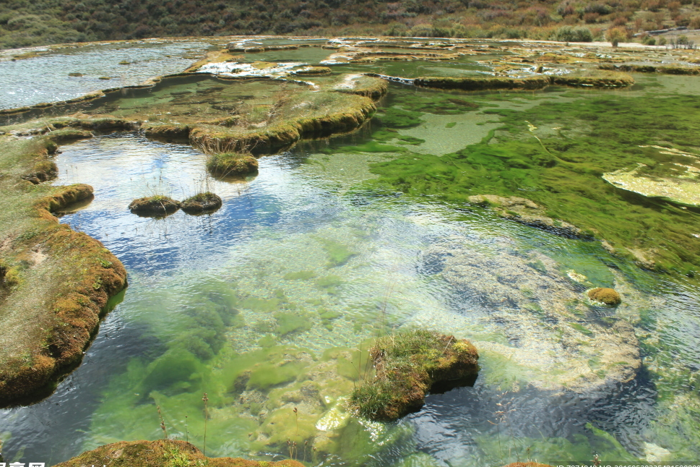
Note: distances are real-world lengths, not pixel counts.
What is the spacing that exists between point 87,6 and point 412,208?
2284 inches

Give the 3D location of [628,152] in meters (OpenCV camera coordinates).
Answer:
(8.15, -2.37, 13.03)

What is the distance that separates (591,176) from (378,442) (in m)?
9.72

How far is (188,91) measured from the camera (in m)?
20.9

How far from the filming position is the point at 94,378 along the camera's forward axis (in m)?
5.42

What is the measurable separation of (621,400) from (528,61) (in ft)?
94.6

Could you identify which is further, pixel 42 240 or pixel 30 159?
pixel 30 159

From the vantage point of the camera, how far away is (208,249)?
8.33 m

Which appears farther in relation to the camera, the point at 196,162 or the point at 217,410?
the point at 196,162

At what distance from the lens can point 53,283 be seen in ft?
21.7

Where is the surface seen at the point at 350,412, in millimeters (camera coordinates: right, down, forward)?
(7, 2008, 4961)

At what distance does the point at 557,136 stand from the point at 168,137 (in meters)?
12.8

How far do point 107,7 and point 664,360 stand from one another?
204 feet

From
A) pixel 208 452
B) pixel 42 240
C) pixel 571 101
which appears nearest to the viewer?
pixel 208 452

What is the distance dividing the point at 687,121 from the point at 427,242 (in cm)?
1381

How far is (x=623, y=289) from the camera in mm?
7164

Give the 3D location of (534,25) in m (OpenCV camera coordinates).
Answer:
(20.69, -23.24, 49.92)

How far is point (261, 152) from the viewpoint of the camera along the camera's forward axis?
13.6m

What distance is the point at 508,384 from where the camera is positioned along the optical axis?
211 inches

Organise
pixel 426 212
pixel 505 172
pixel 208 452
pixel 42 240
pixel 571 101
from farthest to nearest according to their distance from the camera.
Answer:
pixel 571 101, pixel 505 172, pixel 426 212, pixel 42 240, pixel 208 452

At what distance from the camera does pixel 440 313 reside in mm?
6623

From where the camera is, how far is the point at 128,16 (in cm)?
5079

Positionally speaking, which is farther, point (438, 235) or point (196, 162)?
point (196, 162)
